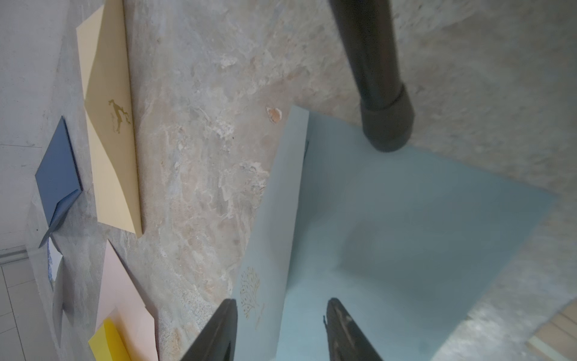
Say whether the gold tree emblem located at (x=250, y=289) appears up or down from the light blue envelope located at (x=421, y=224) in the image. down
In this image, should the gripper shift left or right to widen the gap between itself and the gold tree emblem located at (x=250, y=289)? right
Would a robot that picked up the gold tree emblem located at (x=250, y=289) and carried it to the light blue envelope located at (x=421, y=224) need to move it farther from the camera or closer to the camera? closer
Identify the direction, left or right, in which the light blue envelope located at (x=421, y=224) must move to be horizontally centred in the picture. left
